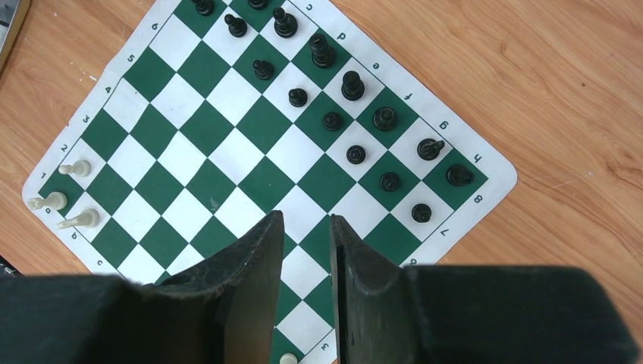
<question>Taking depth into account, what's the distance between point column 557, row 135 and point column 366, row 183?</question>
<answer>roughly 15.3 centimetres</answer>
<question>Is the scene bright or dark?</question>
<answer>Bright and evenly lit</answer>
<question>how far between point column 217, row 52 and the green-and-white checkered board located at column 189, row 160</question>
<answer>Estimated: 9.9 centimetres.</answer>
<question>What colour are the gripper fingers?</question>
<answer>The gripper fingers are dark grey or black.</answer>
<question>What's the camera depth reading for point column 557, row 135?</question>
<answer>Approximately 25.2 centimetres.</answer>
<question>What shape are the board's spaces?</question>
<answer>The board's spaces are square.</answer>
